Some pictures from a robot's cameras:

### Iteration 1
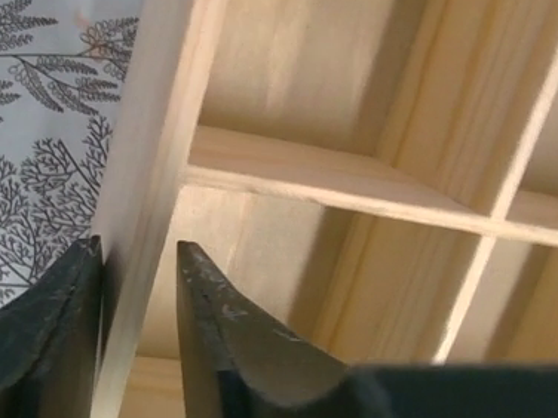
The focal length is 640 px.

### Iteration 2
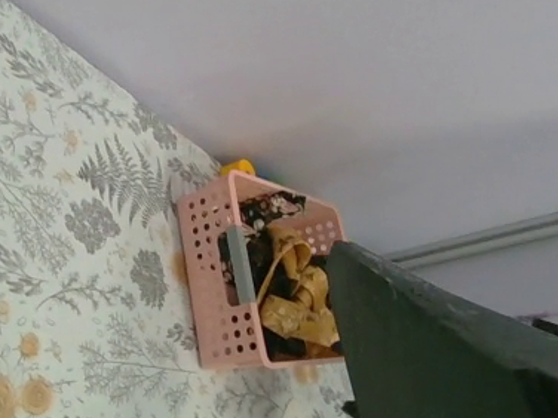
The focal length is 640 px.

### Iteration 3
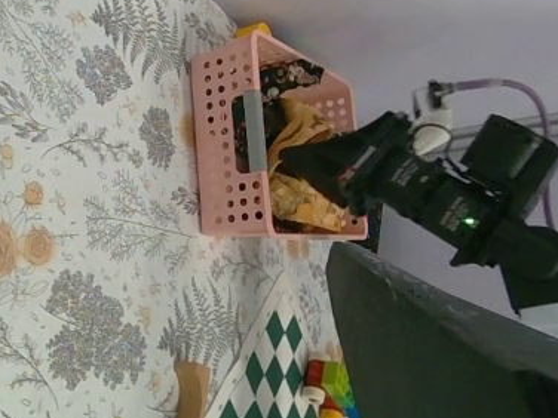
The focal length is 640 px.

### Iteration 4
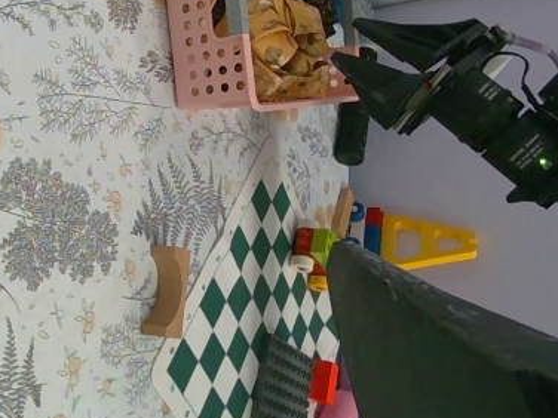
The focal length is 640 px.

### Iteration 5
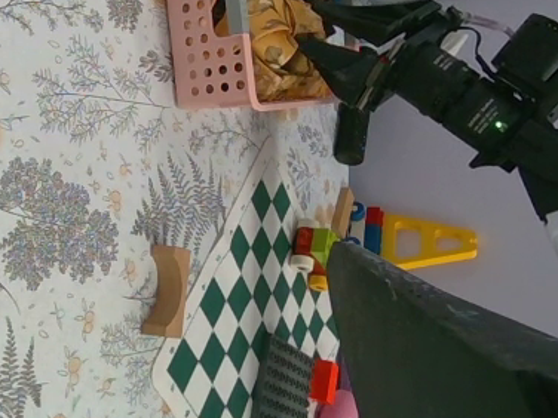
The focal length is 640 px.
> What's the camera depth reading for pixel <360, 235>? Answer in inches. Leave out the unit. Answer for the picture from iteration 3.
34.1
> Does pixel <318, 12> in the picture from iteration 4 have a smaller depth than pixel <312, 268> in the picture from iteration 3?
Yes.
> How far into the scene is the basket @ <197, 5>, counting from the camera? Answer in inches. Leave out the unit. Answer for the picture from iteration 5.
21.5
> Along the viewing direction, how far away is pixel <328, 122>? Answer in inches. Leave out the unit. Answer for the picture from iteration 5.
36.6
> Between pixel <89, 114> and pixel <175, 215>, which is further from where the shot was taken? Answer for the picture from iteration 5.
pixel <175, 215>
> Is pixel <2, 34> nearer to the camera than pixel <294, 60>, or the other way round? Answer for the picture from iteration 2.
pixel <2, 34>
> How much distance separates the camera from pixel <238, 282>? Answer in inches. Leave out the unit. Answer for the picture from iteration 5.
26.6
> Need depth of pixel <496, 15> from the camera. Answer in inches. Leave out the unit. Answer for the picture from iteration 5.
38.0
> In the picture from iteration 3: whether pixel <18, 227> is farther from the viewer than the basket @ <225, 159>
No.
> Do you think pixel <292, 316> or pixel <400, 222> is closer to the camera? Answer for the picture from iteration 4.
pixel <292, 316>
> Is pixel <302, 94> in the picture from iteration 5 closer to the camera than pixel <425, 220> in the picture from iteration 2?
Yes.
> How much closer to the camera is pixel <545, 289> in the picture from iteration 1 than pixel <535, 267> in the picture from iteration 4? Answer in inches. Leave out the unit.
27.3
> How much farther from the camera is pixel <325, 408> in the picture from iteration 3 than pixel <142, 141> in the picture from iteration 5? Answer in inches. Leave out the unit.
13.5
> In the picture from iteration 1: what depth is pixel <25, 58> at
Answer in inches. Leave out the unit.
6.1
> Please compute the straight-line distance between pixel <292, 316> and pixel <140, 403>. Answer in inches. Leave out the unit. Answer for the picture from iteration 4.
12.1
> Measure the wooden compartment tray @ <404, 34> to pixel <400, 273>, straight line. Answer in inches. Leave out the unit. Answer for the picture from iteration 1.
2.6
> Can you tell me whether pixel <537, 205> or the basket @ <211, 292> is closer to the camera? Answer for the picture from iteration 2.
basket @ <211, 292>
